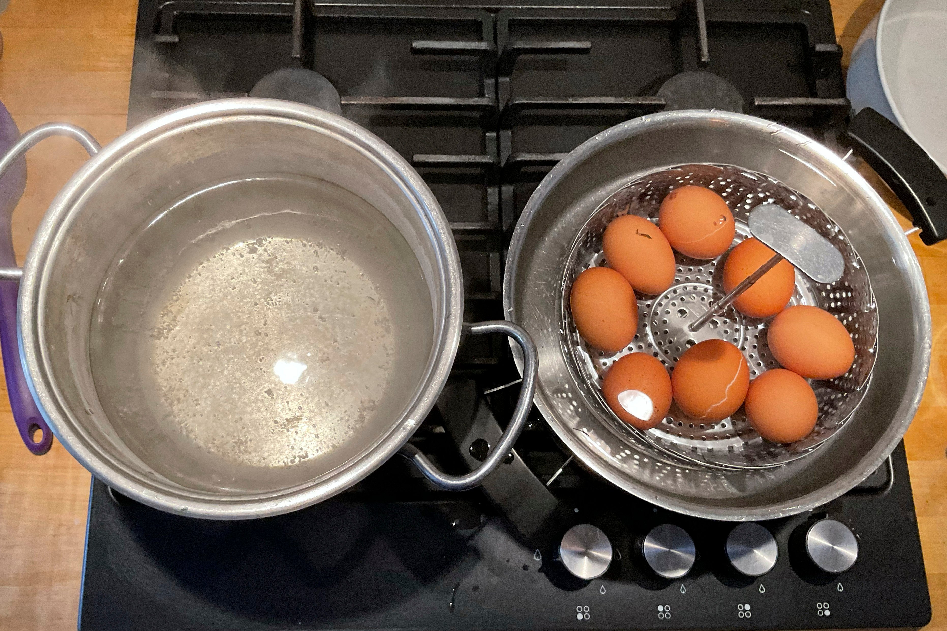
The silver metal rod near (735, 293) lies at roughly 415mm from the camera.
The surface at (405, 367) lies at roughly 421mm from the camera.
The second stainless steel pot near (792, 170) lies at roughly 458mm from the camera.
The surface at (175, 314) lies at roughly 439mm from the camera.
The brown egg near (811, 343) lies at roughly 425mm from the camera.
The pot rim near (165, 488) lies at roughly 324mm from the camera.
